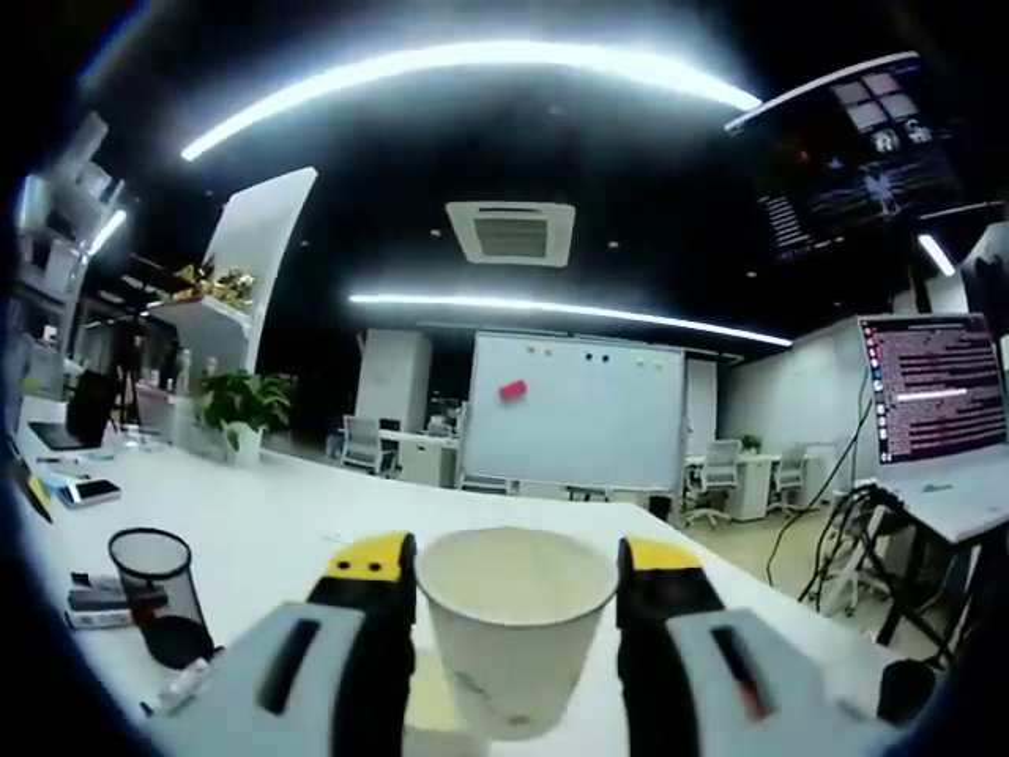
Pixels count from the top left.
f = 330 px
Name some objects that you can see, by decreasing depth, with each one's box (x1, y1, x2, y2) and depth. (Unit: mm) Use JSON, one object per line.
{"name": "potted green plant", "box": [741, 434, 763, 454], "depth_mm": 3453}
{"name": "white office chair", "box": [341, 416, 396, 476], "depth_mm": 3159}
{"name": "white office chair", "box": [684, 440, 741, 528], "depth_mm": 3090}
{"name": "white office chair", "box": [768, 445, 807, 514], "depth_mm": 3012}
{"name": "red whiteboard eraser", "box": [498, 380, 528, 401], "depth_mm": 1326}
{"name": "whiteboard", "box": [460, 333, 686, 492], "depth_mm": 1303}
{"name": "potted green plant", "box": [197, 369, 290, 465], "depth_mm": 734}

